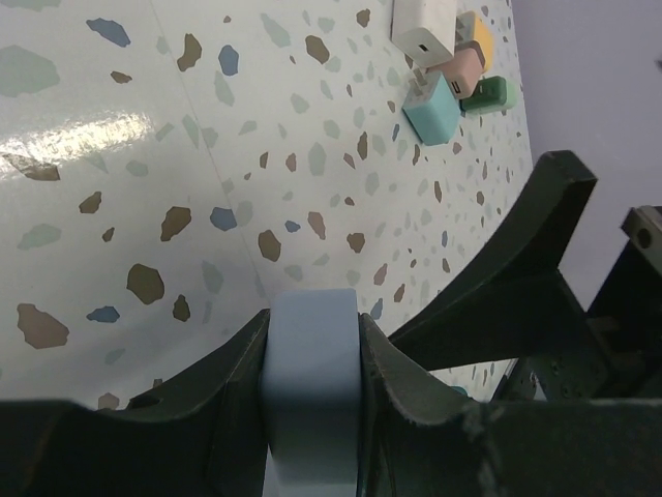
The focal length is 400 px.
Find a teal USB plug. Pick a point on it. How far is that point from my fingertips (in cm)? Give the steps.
Where the fingertips would meet: at (315, 318), depth: about 14.8 cm
Teal USB plug: at (430, 108), depth: about 31.4 cm
Ahead = object depth - fingertip depth = 31.4 - 14.8 = 16.6 cm
Right of the fingertips: about 8.1 cm
Down from the fingertips: about -13.6 cm
Total distance = sqrt(ahead^2 + right^2 + down^2) = sqrt(16.6^2 + 8.1^2 + (-13.6)^2) = 22.9 cm
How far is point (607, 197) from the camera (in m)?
0.58
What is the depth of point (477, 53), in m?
0.34
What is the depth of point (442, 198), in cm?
38.0
